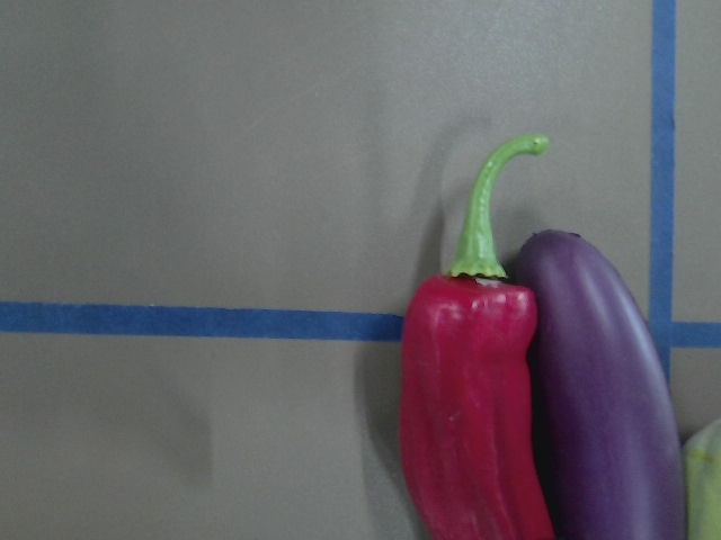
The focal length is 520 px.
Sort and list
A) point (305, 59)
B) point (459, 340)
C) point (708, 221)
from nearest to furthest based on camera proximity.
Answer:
point (459, 340) → point (305, 59) → point (708, 221)

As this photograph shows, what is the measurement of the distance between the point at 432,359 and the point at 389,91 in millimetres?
95

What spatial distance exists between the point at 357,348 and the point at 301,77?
0.10 m

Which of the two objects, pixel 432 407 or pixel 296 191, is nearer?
pixel 432 407

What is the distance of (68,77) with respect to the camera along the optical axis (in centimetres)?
17.1

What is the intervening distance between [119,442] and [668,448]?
0.575ft

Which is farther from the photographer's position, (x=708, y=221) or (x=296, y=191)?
(x=708, y=221)

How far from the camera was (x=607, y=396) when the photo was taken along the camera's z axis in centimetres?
15.8

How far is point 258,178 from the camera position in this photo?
180mm

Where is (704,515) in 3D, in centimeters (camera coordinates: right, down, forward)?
(10.8, 7.6, 16.2)

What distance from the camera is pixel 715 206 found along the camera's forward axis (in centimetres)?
20.2

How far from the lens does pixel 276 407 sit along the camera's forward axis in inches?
7.14

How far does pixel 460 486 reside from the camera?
0.516ft

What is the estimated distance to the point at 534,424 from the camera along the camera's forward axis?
175 mm

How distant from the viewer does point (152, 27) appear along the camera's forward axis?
0.572 feet

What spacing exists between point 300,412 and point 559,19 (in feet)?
0.56

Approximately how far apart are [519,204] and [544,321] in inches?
1.88

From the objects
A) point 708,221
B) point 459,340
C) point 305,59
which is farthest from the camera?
point 708,221

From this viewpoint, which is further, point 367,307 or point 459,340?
point 367,307

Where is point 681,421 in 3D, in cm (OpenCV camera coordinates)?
(12.4, 5.8, 20.1)

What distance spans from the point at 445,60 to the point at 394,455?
14.3 cm

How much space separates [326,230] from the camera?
7.19 inches

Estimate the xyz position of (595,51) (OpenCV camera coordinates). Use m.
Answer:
(0.088, -0.083, 0.194)
